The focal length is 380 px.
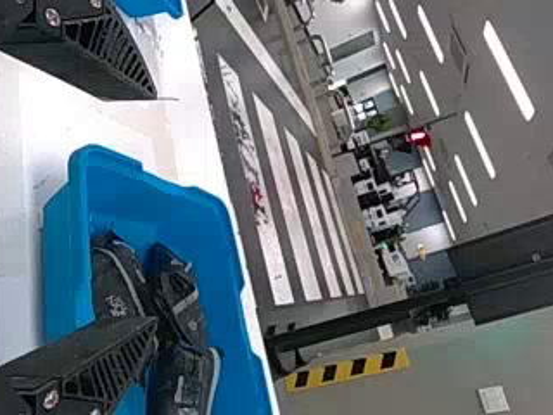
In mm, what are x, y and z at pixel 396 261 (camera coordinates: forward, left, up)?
(9192, -2992, -1352)

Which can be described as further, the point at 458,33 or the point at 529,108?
the point at 458,33

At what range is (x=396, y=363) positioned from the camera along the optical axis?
219.4cm

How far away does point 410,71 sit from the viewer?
730.3 cm

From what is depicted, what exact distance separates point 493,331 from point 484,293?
749mm

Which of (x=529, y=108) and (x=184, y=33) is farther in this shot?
(x=529, y=108)

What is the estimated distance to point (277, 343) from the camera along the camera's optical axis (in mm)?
1728

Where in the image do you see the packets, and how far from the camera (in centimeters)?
(177,303), 36.9 centimeters

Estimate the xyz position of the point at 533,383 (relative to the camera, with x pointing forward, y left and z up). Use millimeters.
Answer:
(1915, -1363, -933)

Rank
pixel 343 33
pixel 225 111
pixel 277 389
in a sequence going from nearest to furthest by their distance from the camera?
pixel 277 389
pixel 225 111
pixel 343 33

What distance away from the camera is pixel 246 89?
3792 mm

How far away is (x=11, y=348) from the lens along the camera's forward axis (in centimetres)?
27.9

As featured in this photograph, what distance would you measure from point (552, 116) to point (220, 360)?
14.251 feet

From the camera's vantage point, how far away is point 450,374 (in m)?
2.07

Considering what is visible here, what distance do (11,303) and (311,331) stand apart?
1.52 meters

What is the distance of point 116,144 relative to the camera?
0.47 m

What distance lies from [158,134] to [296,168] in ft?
13.62

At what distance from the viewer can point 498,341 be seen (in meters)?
2.01
